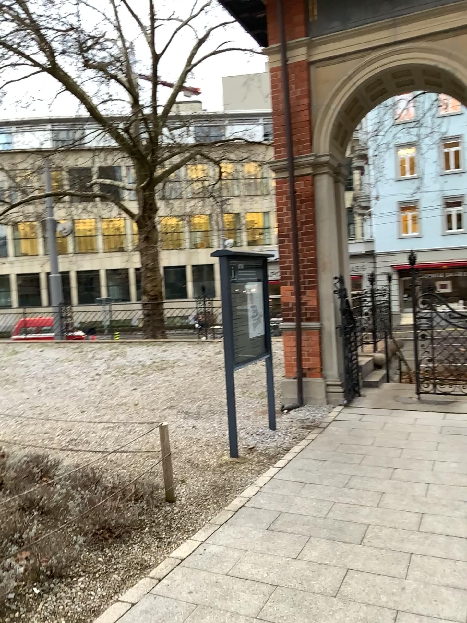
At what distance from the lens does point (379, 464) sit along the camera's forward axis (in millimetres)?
4465

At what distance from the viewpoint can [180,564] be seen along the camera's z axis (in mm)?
2900

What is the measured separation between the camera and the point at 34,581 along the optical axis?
276 centimetres

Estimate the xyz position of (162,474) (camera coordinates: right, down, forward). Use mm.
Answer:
(-505, 1234, 3764)

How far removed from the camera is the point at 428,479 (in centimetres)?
407

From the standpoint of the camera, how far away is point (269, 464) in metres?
4.62

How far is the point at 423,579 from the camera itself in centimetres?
267

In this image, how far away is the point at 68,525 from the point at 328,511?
66.9 inches

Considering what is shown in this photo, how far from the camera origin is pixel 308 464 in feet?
14.9

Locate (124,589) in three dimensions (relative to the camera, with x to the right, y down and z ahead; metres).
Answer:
(-0.56, 1.47, 2.69)

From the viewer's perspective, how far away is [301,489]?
397 cm

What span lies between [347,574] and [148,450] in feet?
8.08

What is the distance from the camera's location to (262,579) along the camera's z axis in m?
2.71

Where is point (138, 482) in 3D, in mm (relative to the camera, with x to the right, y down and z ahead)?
(-644, 1215, 3553)
